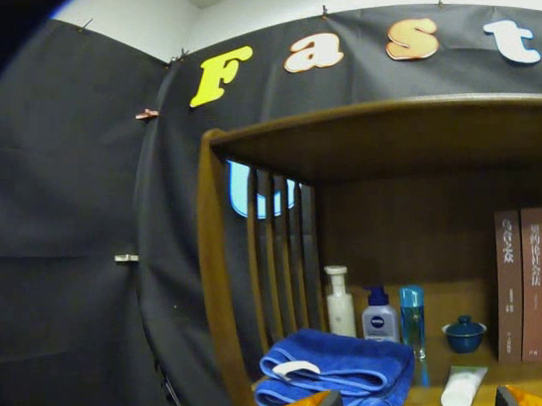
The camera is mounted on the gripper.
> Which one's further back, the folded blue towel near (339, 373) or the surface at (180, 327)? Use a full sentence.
Seen from the camera, of the folded blue towel near (339, 373) and the surface at (180, 327) the further one is the surface at (180, 327).
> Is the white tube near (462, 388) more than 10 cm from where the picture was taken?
Yep
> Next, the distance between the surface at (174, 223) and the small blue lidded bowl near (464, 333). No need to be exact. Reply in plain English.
Straight-line distance, the surface at (174, 223) to the small blue lidded bowl near (464, 333): 122 cm.
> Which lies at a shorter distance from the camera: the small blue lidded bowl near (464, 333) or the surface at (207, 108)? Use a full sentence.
Looking at the small blue lidded bowl near (464, 333) and the surface at (207, 108), what sits nearer the lens is the small blue lidded bowl near (464, 333).
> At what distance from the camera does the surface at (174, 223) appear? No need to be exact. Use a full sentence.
Relative to the camera, the surface at (174, 223) sits at a depth of 138 cm.
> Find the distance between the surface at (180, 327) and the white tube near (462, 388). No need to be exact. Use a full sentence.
distance from the surface at (180, 327) to the white tube near (462, 388) is roughly 127 cm
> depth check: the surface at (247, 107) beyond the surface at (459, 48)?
Yep
